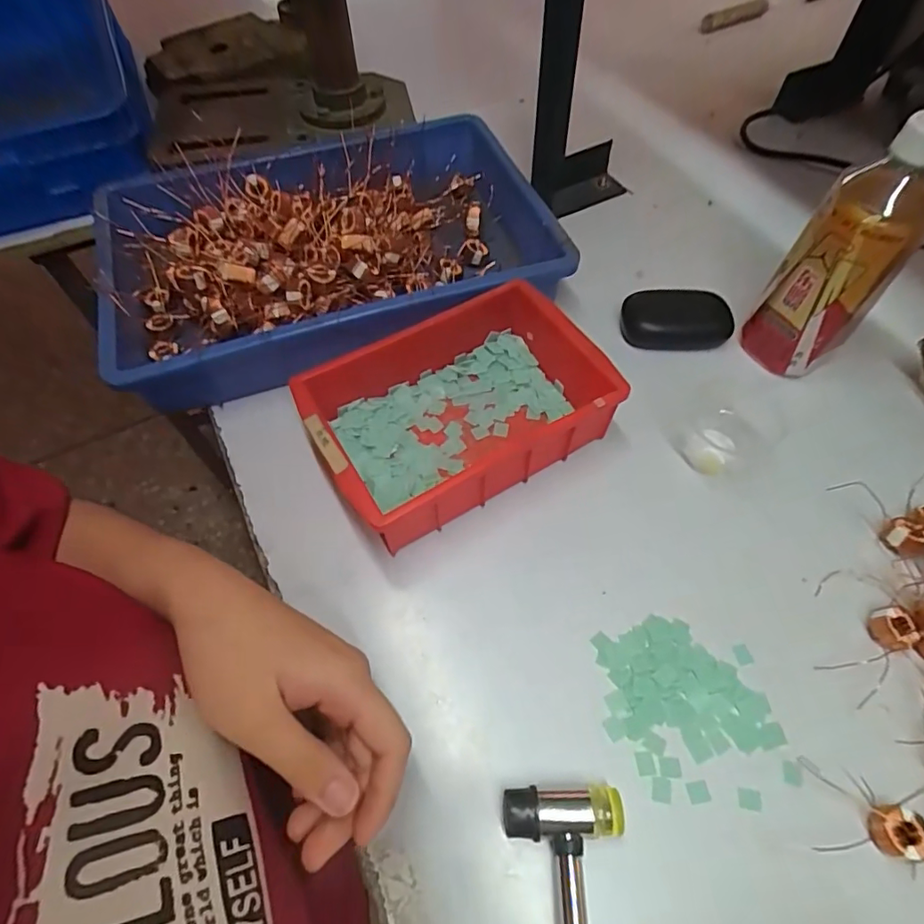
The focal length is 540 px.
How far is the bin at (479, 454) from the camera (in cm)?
38.8
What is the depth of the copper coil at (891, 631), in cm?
33.5
